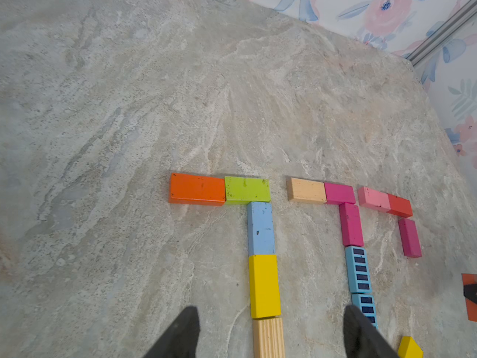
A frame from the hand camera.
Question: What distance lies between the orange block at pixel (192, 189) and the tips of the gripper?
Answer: From the end effector fingertips to the orange block at pixel (192, 189) it is 207 millimetres.

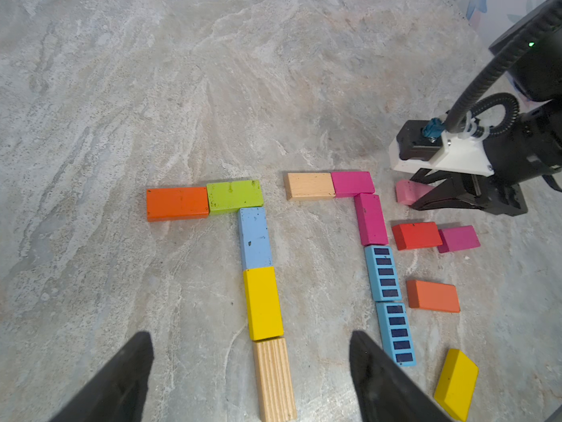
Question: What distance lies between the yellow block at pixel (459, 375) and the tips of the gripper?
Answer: From the end effector fingertips to the yellow block at pixel (459, 375) it is 328 millimetres.

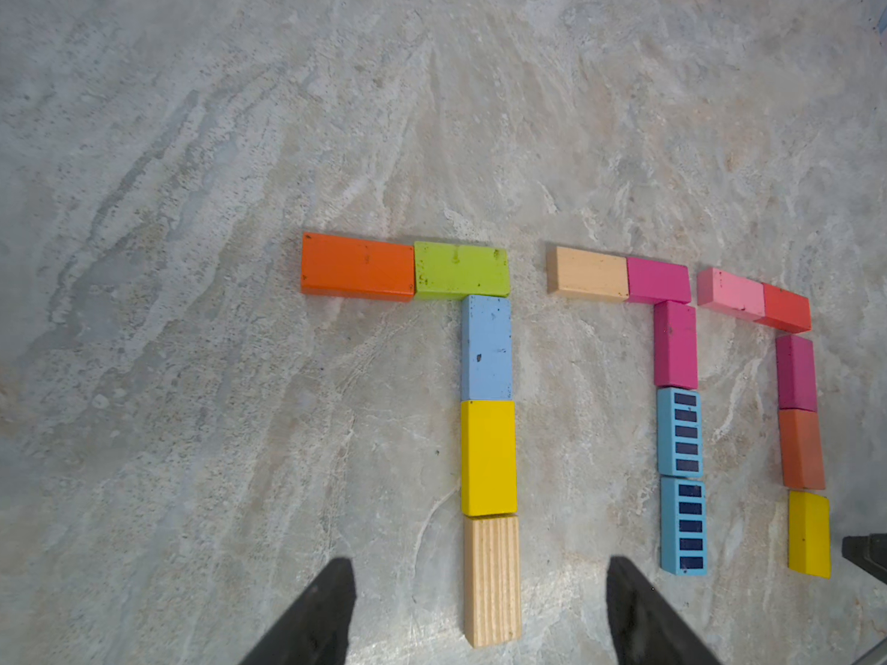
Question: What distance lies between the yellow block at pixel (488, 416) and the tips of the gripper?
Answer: From the end effector fingertips to the yellow block at pixel (488, 416) it is 143 millimetres.

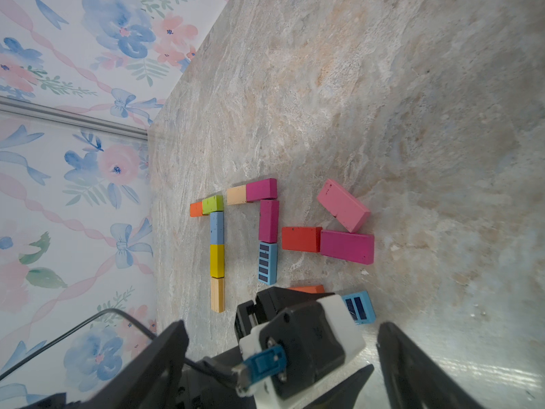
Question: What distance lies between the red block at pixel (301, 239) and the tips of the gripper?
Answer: From the end effector fingertips to the red block at pixel (301, 239) it is 213 millimetres.

